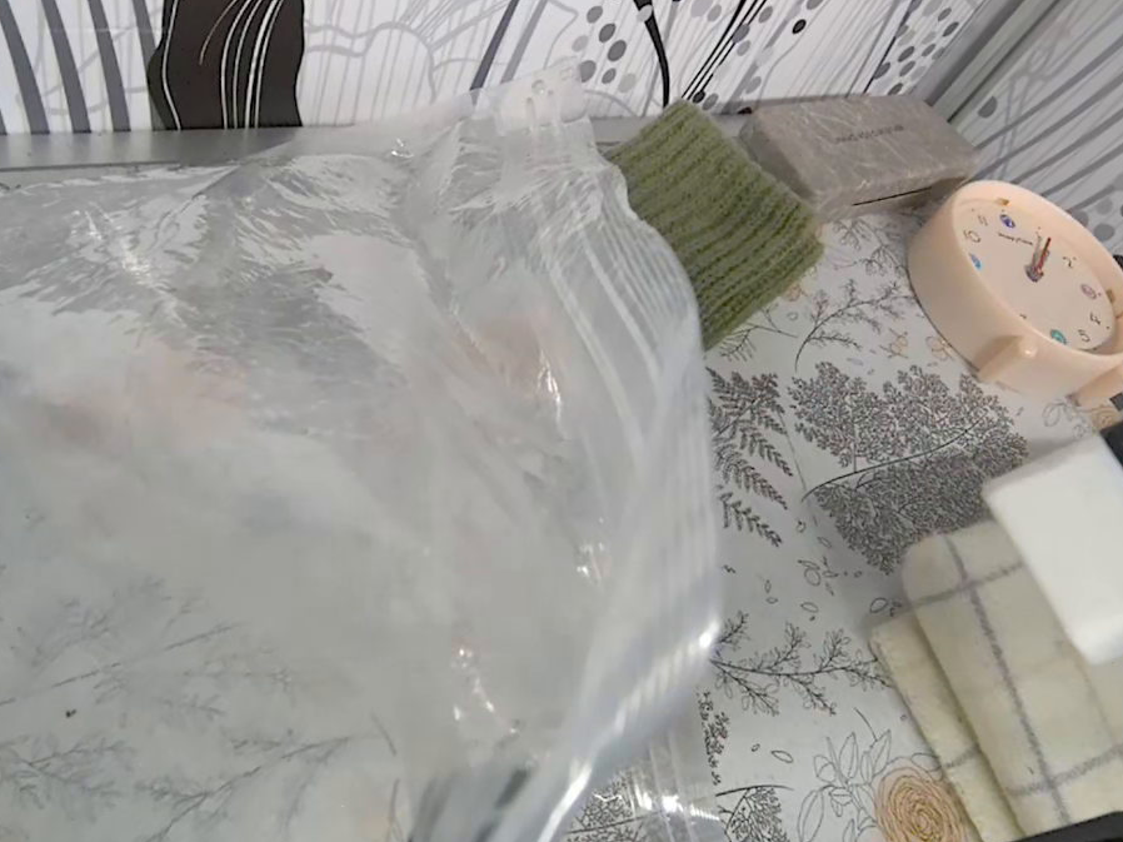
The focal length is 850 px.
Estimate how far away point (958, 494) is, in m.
0.42
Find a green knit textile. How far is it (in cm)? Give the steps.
Location: (714, 204)
Edge pixels: (644, 130), (773, 298)
Size in pixels = √((773 − 644)² + (298 − 130)²) = 212 px
Actual size ≈ 10.0 cm
Depth = focal length × actual size / size in pixels = 850 × 10.0 / 212 = 40.1 cm
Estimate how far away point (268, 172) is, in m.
0.41
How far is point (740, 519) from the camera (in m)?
0.37
